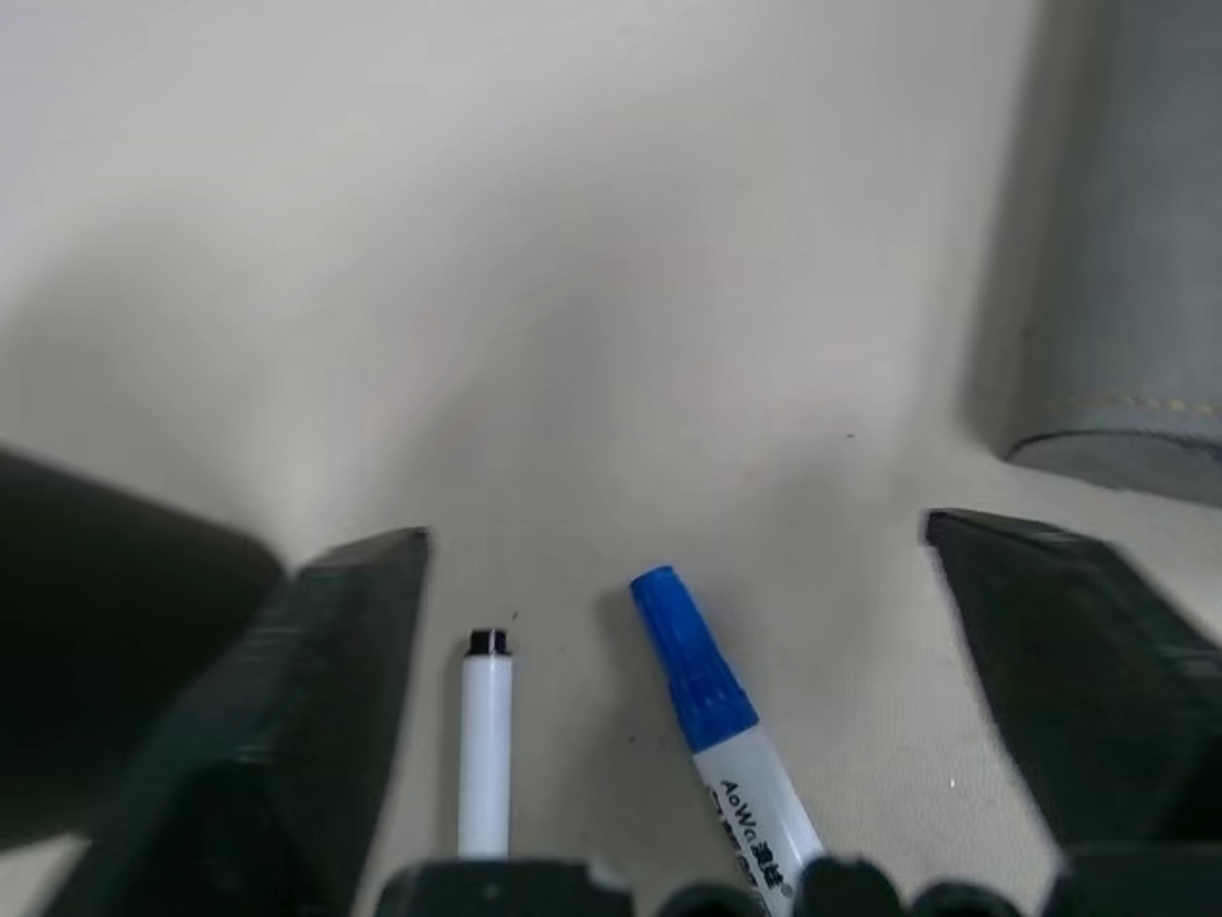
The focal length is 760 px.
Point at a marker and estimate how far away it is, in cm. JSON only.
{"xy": [760, 812], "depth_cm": 12.1}
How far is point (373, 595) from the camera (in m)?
0.079
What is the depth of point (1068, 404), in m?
0.121
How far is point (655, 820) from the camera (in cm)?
13.4
